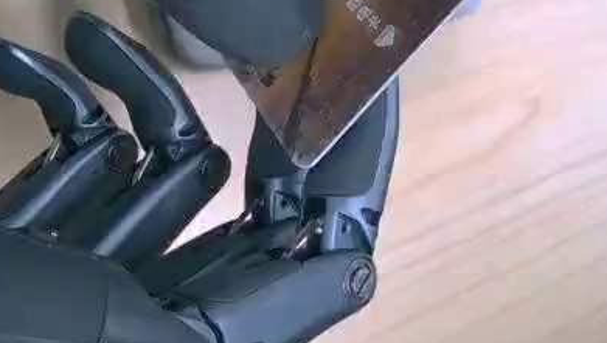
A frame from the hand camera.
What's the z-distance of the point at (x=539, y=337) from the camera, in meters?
~0.29 meters
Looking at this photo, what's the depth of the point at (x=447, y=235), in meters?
~0.27 meters
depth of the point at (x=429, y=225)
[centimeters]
~26 centimeters
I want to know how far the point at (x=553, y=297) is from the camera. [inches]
~12 inches
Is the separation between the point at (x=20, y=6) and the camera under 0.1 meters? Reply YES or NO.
NO
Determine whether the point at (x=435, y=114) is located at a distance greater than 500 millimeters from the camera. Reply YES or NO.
NO
